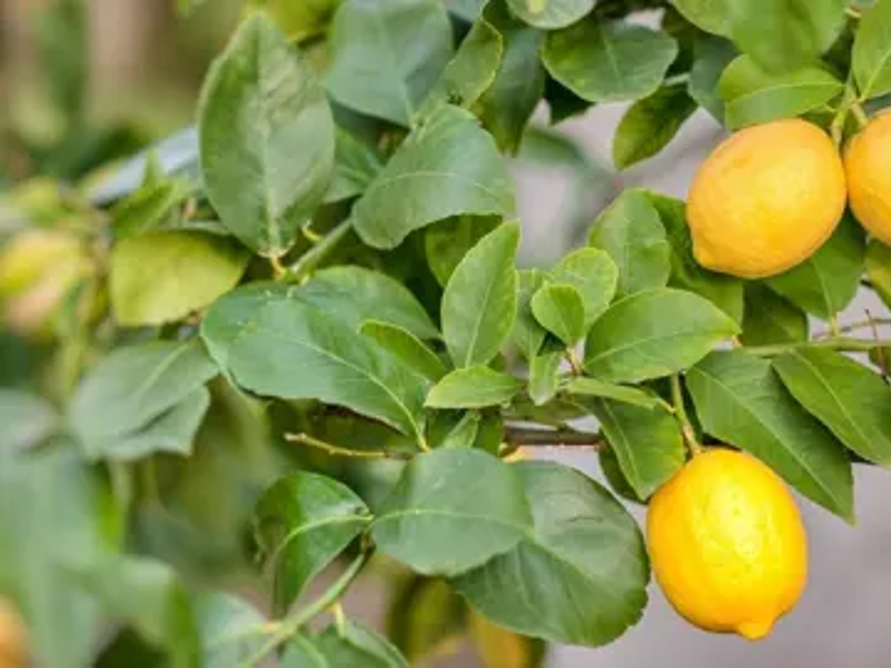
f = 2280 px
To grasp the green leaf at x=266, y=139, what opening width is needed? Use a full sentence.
The width of the green leaf at x=266, y=139 is 56 mm.
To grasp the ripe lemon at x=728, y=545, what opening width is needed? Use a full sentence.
The width of the ripe lemon at x=728, y=545 is 61 mm.
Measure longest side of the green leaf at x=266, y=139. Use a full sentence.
Lengthwise, the green leaf at x=266, y=139 comes in at around 102 mm.
